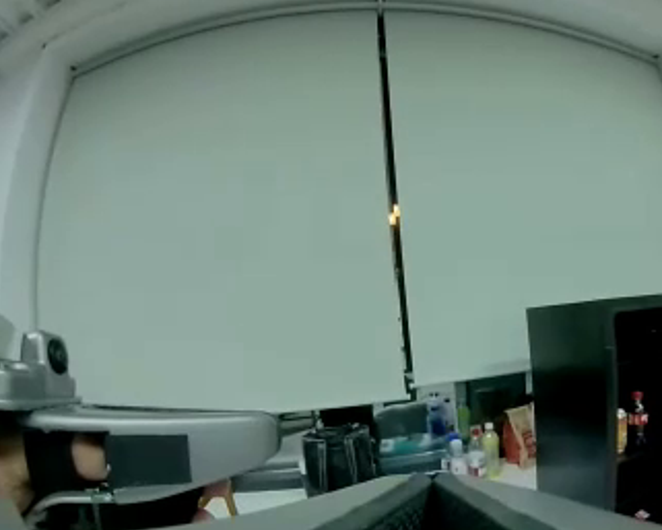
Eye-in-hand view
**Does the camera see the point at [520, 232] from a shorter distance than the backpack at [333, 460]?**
No

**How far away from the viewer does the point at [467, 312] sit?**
About 106.8 cm

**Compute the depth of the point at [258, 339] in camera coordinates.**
About 117.3 cm

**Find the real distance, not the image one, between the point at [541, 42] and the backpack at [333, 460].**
About 215.6 cm

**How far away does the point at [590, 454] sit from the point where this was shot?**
About 46.9 cm

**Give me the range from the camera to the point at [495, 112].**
About 119.8 cm

